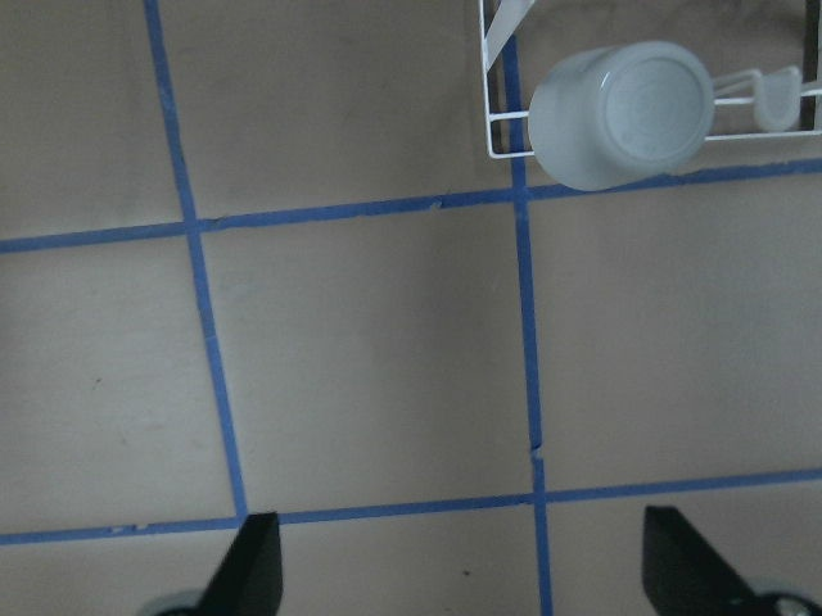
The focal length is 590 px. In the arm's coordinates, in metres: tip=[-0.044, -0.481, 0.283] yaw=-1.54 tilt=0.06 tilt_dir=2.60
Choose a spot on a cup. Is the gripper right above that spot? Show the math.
Cup: at (620, 114)
Going straight down, the gripper lands at: (443, 331)
Error right in the image ≈ 0.076 m
Error up in the image ≈ 0.125 m
Image right, in the arm's axes = (cos(yaw), sin(yaw)) = (cos(-1.54), sin(-1.54)) = (0.031, -1.000)
Image up, in the arm's axes = (-sin(yaw), cos(yaw)) = (1.000, 0.031)
Move = error right × image right + error up × image up = 0.076 × (0.031, -1.000) + 0.125 × (1.000, 0.031) = (0.127, -0.072) m
New position = tip + move = (-0.044, -0.481) + (0.127, -0.072) = (0.083, -0.553) m
Distance to move = √(0.127² + (-0.072)²) = 0.146 m
Lined up (within 0.02 m)? 0.146 ≥ 0.02, so no
